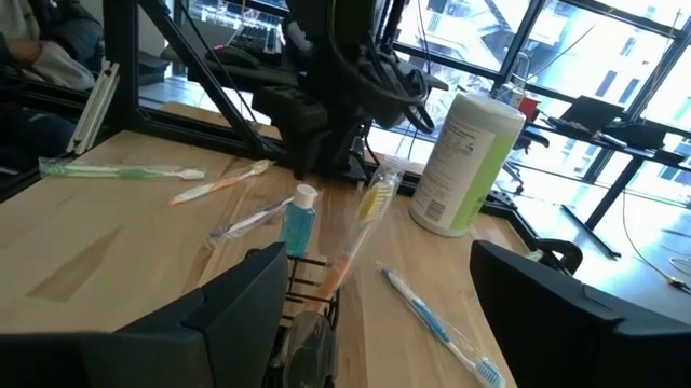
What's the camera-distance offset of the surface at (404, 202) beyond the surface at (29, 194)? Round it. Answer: 25 cm
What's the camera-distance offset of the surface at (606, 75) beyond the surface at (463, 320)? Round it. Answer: 315 cm
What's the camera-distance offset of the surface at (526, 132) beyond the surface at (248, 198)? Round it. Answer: 267 cm
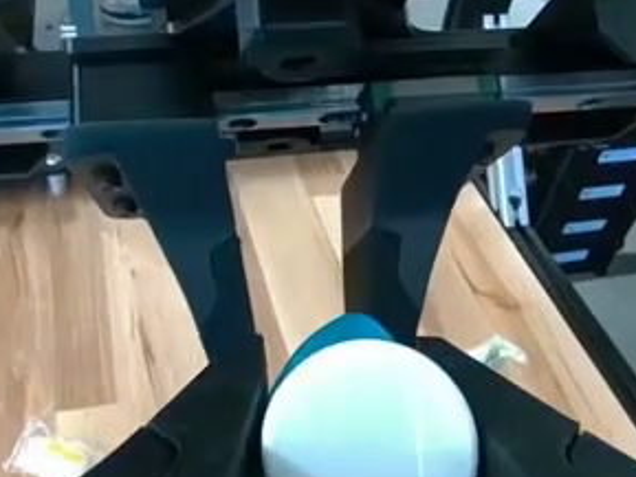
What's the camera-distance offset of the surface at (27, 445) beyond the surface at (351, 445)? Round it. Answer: 28 cm
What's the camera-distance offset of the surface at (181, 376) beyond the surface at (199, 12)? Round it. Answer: 25 cm
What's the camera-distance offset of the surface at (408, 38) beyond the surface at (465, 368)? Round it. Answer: 6 cm
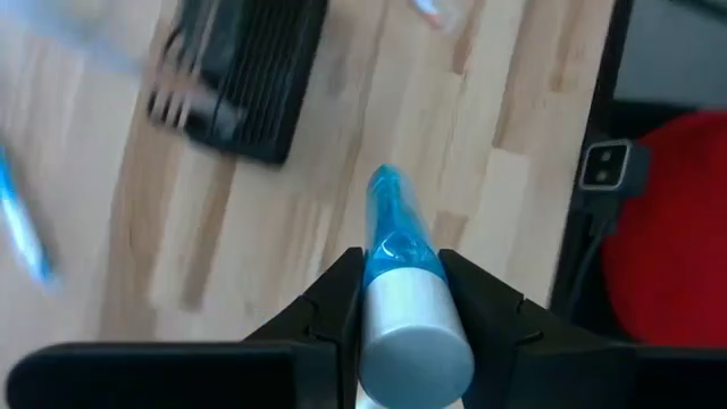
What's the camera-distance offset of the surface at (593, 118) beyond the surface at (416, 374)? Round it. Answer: 30 cm
